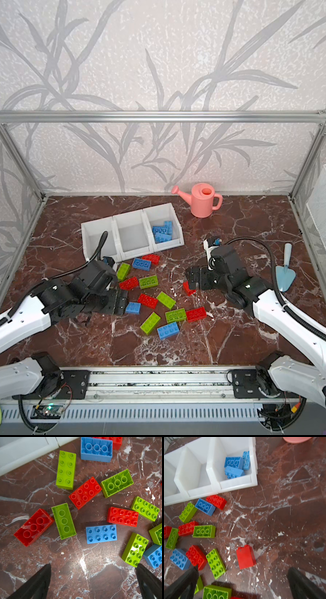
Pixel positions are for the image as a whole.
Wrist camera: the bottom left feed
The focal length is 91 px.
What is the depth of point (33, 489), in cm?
18.8
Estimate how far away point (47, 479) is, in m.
0.19
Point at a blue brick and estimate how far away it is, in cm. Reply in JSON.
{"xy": [101, 533], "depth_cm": 18.8}
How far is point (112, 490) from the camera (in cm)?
19.8
